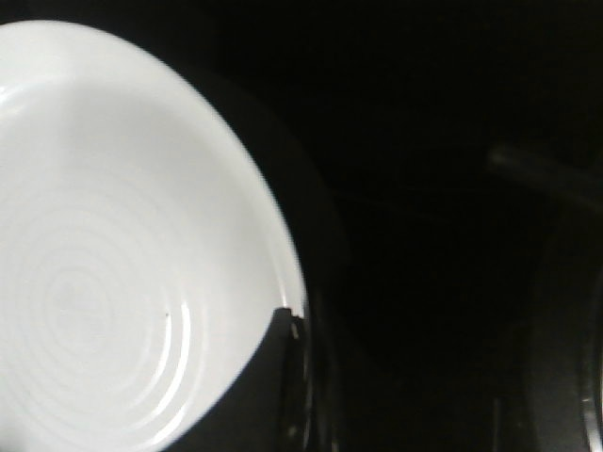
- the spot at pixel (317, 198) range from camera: 14.1 cm.
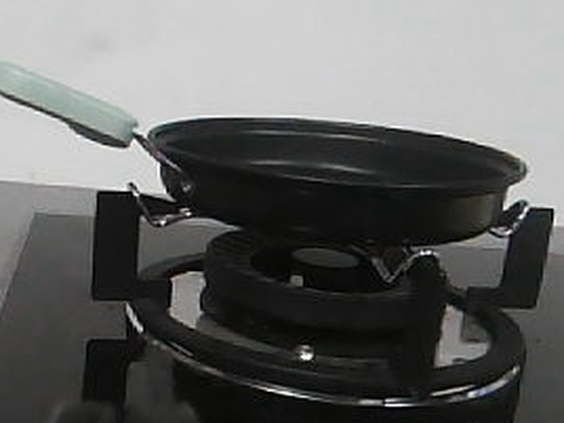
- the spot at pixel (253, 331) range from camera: 43.6 cm.
